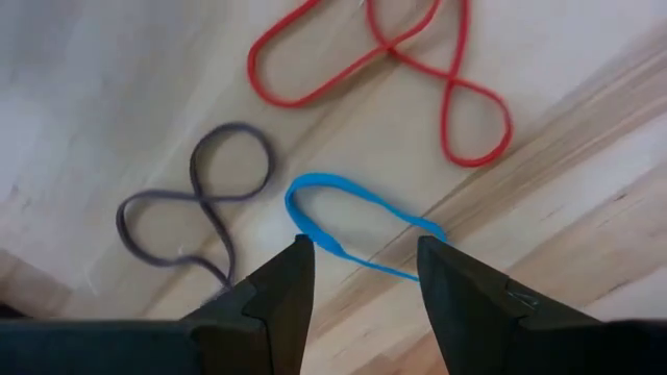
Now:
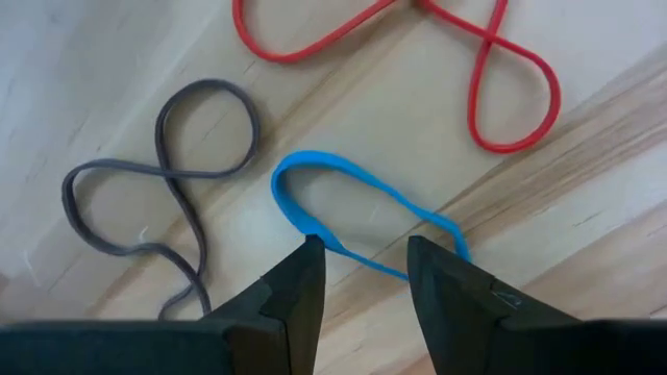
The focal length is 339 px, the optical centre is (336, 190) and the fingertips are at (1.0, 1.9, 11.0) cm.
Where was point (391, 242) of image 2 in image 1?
[386, 244]
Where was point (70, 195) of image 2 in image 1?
[122, 220]
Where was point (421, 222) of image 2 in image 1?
[410, 226]
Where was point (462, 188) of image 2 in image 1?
[440, 196]
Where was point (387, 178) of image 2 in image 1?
[377, 192]
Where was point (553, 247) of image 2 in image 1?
[522, 240]
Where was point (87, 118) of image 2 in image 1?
[134, 159]
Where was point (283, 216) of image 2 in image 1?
[296, 227]
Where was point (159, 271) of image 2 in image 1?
[197, 277]
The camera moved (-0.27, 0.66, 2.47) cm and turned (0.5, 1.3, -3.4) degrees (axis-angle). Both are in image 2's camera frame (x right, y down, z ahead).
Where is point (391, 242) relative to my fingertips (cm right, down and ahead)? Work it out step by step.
Same point in image 1: (386, 244)
Lens distortion: small
Without the rotation = (386, 244) rotated by (-0.5, -1.3, 3.4) degrees = (375, 250)
Shift in x = 375 - 391 = -16 px
Pixels from centre = 375 - 336 = 39 px
Depth = (focal length × move right - pixels from centre × move ahead) / shift = (339 × (-0.27) - 39 × 2.47) / (-16) = (-91.53 - 96.33) / (-16) = -187.86 / (-16) = 11.7 cm
Right of the camera = (x - centre x) × depth / focal length = (391 - 336) × 11.7 / 339 = 1.9 cm
Down from the camera = (y - centre y) × depth / focal length = (242 - 190) × 11.7 / 339 = 1.8 cm
From the fingertips = (right, down, depth) - fingertips = (1.9, 1.8, 11.7) - (1.0, 1.9, 11.0) = (0.9, -0.1, 0.7) cm
Would closing now pinch that exact spot? maybe
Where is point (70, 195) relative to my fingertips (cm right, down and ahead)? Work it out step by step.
Same point in image 1: (122, 220)
Lens distortion: small
Without the rotation = (122, 220) rotated by (-0.5, -1.3, 3.4) degrees = (109, 210)
Shift in x = 109 - 70 = 39 px
Pixels from centre = 109 - 336 = -227 px
Depth = (focal length × move right - pixels from centre × move ahead) / shift = (339 × (-0.27) - (-227) × 2.47) / 39 = (-91.53 - (-560.69)) / 39 = 469.16 / 39 = 12.0 cm
Right of the camera = (x - centre x) × depth / focal length = (70 - 336) × 12.0 / 339 = -9.4 cm
Down from the camera = (y - centre y) × depth / focal length = (195 - 190) × 12.0 / 339 = 0.2 cm
From the fingertips = (right, down, depth) - fingertips = (-9.4, 0.2, 12.0) - (1.0, 1.9, 11.0) = (-10.4, -1.7, 1.0) cm
Would closing now pinch that exact spot? no
